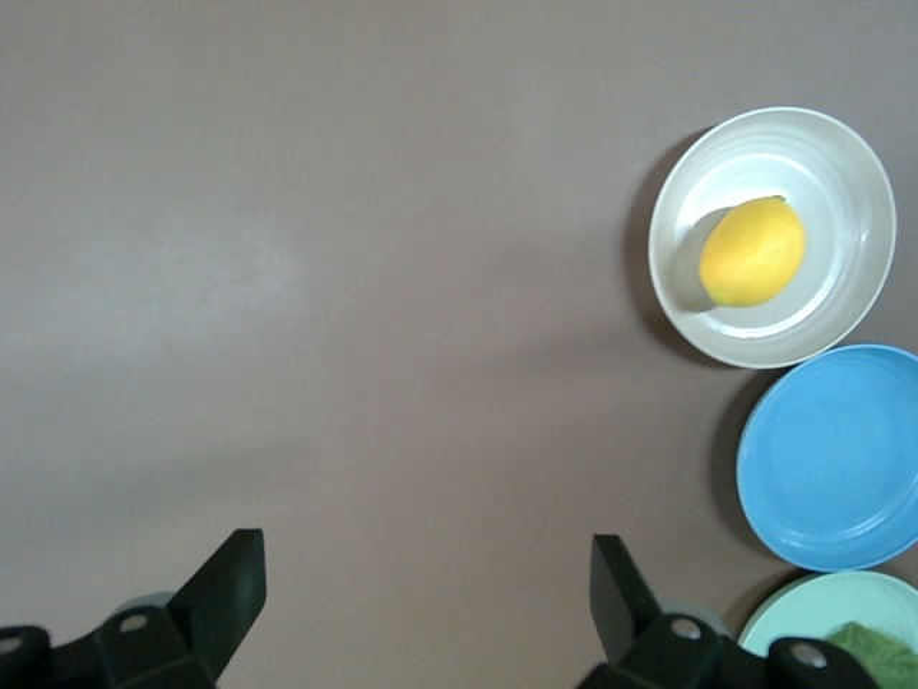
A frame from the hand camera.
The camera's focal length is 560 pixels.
**In this picture, how far from the camera is the lemon (centimeters)? No need to be exact. If something is missing from the image, reply "can't see it".**
39 cm

**More than 30 cm wide: is that true of the beige plate? If something is missing from the image, reply "can't see it".**
no

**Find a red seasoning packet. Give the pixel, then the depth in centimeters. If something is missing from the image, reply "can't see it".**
can't see it

